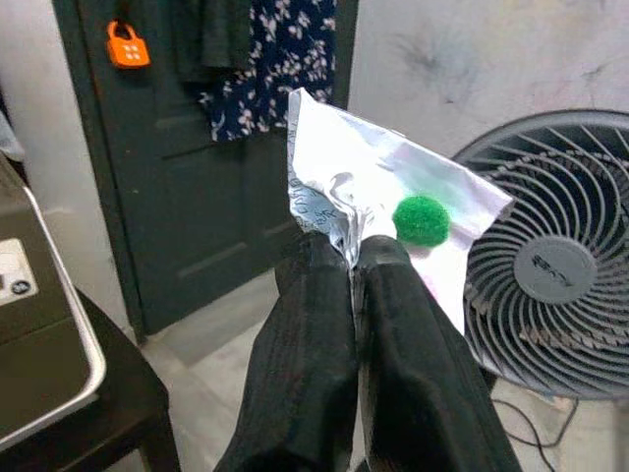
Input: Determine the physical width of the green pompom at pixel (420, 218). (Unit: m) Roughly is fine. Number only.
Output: 0.02
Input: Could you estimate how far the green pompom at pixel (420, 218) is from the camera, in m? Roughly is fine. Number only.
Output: 0.13
